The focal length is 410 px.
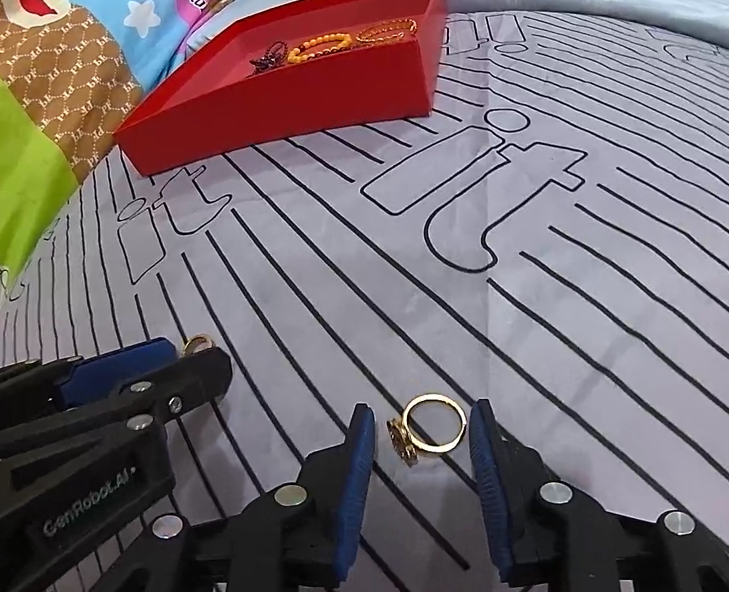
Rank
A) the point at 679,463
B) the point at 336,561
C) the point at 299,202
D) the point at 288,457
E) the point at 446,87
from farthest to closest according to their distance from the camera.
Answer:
the point at 446,87 → the point at 299,202 → the point at 288,457 → the point at 679,463 → the point at 336,561

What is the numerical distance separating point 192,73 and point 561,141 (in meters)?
0.344

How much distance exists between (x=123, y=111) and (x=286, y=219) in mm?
378

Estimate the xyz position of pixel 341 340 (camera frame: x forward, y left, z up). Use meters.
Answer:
(0.153, 0.009, -0.016)

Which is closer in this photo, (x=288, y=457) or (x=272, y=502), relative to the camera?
(x=272, y=502)

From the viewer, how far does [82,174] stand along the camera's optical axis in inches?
14.64

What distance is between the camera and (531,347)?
0.129m

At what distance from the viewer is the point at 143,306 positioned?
0.666 ft

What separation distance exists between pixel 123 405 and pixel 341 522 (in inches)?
2.43

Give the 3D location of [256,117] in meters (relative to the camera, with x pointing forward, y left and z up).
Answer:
(0.242, 0.071, 0.113)

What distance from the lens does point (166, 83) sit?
0.311 metres

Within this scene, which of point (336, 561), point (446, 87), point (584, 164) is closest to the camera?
point (336, 561)

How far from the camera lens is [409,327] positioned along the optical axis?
0.148 m

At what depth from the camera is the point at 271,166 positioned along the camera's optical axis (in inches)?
9.41

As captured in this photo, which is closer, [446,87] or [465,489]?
[465,489]

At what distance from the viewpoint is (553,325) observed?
131 millimetres

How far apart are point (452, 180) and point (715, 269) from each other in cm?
12.5

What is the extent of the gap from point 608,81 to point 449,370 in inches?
8.91

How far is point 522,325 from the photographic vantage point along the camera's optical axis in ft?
0.441

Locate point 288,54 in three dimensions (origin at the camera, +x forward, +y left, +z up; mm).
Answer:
(368, 85, 246)

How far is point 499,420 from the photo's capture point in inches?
4.67

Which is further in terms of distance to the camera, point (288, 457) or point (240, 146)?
point (240, 146)

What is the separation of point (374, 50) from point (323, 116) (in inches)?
2.20
